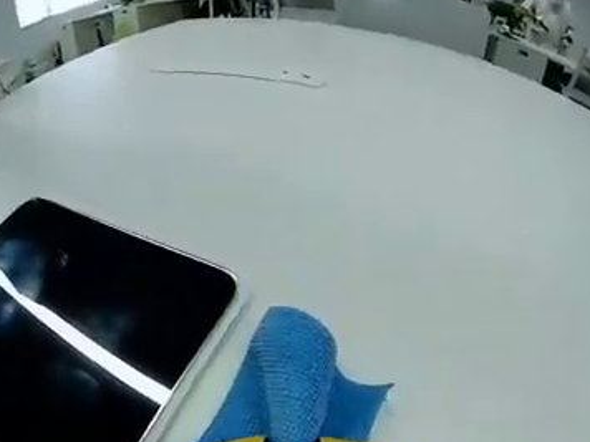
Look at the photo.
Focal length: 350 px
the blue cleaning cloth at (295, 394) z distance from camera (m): 0.10
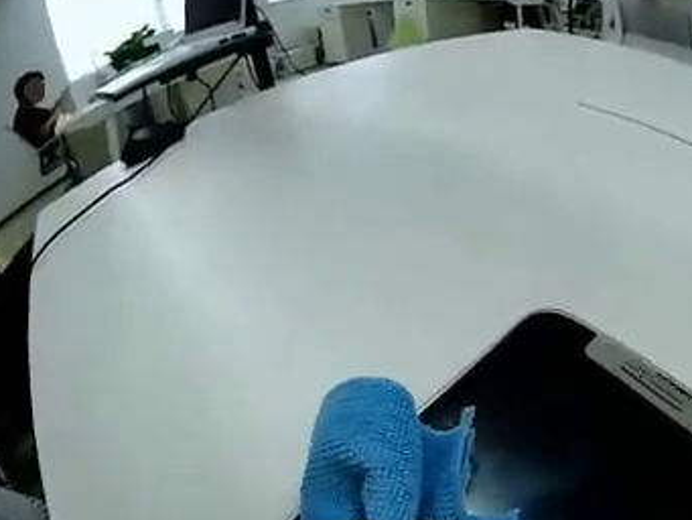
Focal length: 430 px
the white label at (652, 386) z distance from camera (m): 0.13
